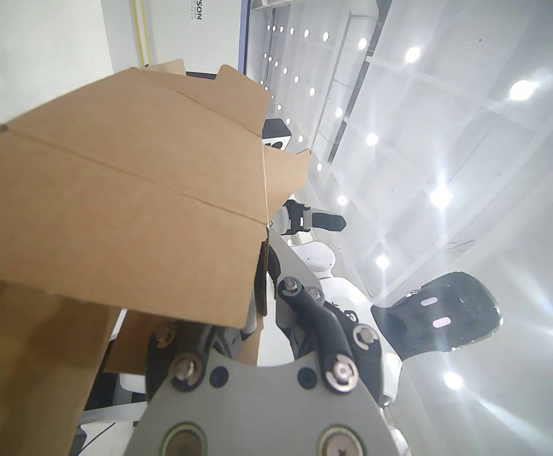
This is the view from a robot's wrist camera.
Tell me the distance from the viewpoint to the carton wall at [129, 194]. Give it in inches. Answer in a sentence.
The carton wall at [129, 194] sits 2.5 in from the camera.
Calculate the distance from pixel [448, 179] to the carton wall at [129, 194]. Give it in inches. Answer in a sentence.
Pixel [448, 179] and the carton wall at [129, 194] are 202.3 in apart.
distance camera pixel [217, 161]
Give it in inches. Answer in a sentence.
From where the picture was taken, pixel [217, 161] is about 3.4 in away.
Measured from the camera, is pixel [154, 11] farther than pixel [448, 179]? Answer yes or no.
No
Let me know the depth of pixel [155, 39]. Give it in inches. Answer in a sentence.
The distance from the camera to pixel [155, 39] comes out to 82.6 in.
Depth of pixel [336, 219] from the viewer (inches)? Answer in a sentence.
From where the picture was taken, pixel [336, 219] is about 9.3 in away.
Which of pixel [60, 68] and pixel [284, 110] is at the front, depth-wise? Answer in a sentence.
Measured from the camera, the closer of pixel [60, 68] and pixel [284, 110] is pixel [60, 68].
